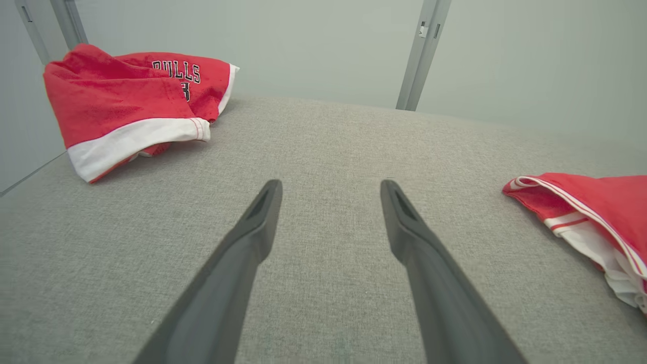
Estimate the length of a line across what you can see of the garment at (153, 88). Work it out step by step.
Real span ≈ 21.6 cm
Opposite edges: (58, 123), (226, 62)
Span in the image = √((226 − 58)² + (123 − 62)²) = 179 px
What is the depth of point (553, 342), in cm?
16.5
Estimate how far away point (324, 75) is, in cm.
74.2
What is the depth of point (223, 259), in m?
0.068
